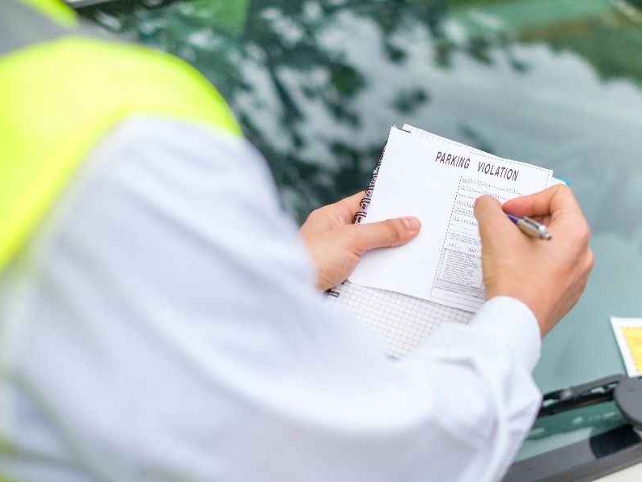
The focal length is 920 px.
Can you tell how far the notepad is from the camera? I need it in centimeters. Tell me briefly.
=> That's 84.5 centimeters.
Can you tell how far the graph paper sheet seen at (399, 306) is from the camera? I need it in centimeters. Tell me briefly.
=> That's 82.0 centimeters.
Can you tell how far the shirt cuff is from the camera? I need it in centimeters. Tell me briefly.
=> That's 64.2 centimeters.
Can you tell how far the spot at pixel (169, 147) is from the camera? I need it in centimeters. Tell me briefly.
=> That's 46.7 centimeters.
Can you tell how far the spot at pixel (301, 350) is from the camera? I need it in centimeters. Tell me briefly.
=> That's 50.0 centimeters.
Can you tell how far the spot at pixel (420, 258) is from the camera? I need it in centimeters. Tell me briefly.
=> That's 83.8 centimeters.
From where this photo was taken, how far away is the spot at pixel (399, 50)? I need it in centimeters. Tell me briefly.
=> Roughly 104.9 centimeters.
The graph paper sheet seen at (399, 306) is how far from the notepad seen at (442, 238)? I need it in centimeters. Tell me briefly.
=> Estimated: 7.7 centimeters.
